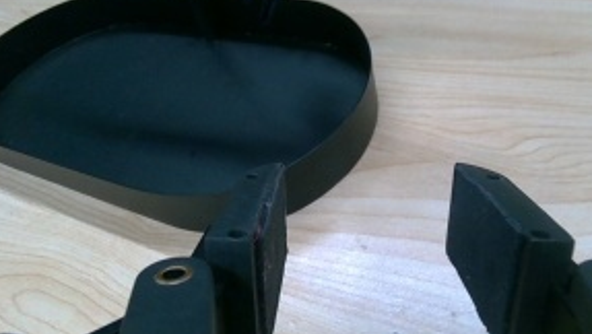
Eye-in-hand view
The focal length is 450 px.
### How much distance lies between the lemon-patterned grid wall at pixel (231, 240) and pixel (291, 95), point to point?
I don't see a lemon-patterned grid wall.

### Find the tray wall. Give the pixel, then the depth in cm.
(329, 157), 20.1 cm

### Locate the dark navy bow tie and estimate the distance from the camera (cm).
I can't spot any dark navy bow tie.

